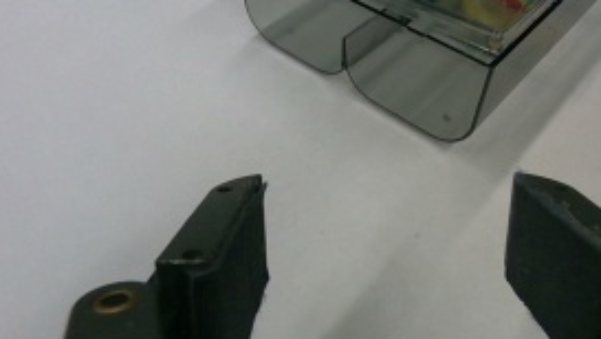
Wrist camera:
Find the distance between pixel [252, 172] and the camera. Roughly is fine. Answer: Roughly 18 centimeters
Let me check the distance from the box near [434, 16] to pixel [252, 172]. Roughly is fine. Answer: Roughly 9 centimeters
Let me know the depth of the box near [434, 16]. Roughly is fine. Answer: Roughly 16 centimeters
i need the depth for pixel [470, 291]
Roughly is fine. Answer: Roughly 15 centimeters
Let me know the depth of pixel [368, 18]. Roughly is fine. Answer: Roughly 17 centimeters
